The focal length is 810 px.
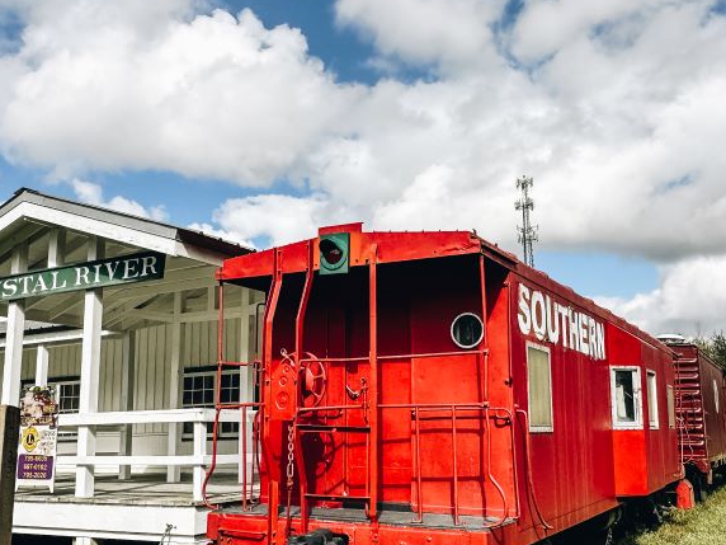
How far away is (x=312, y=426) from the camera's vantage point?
664 centimetres

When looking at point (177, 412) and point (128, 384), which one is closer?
point (177, 412)

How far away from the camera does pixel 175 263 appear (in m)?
9.88

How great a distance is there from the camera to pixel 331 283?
7149mm

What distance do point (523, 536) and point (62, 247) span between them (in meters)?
6.89

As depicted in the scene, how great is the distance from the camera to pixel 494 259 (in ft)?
19.9

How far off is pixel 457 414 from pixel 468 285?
104 cm

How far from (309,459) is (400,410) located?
0.94 meters

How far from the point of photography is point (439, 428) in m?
6.52

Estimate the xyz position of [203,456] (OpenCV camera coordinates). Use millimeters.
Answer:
(-1498, 1733, 7646)

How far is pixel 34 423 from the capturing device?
9.35 meters

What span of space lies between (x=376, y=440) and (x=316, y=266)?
4.75 ft

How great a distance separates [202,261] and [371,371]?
12.4 ft

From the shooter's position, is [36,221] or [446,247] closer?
[446,247]

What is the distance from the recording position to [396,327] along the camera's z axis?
6837 millimetres

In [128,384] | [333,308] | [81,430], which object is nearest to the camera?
[333,308]

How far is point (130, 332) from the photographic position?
13315mm

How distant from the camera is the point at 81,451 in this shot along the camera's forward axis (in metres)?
8.83

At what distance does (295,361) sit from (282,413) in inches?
15.5

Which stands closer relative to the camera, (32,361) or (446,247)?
(446,247)

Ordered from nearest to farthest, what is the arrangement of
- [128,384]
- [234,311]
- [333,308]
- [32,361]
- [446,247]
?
[446,247], [333,308], [234,311], [128,384], [32,361]

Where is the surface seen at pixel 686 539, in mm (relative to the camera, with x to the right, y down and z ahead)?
(4280, 3535, 10776)

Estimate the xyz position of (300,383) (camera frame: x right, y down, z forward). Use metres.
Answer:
(-0.47, 0.82, 6.06)
